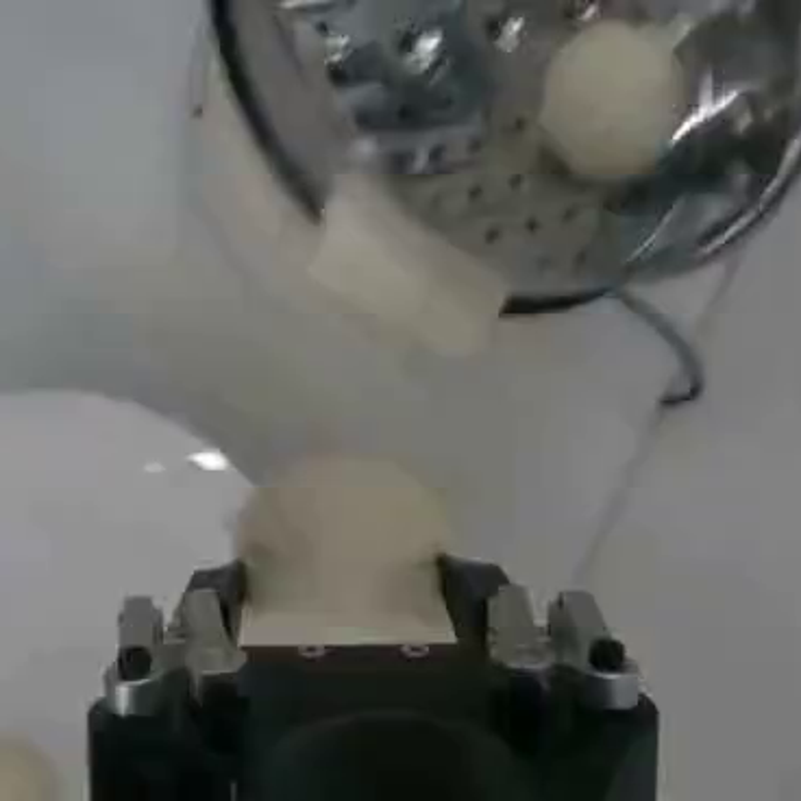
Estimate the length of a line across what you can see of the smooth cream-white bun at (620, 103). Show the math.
Real size ≈ 6.5 cm
Opposite edges: (545, 93), (681, 111)
Apparent size = √((681 − 545)² + (111 − 93)²) = 137 px
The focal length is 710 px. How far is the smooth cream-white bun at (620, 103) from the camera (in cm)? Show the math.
Distance from the camera = focal length × real size ÷ apparent size = 710 × 6.5 ÷ 137 = 33.7 cm
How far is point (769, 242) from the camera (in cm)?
57.4
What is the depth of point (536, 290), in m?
0.351
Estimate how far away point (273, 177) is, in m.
0.328
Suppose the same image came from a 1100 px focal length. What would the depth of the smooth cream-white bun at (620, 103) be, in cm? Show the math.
Distance from the camera = focal length × real size ÷ apparent size = 1100 × 6.5 ÷ 137 = 52.2 cm
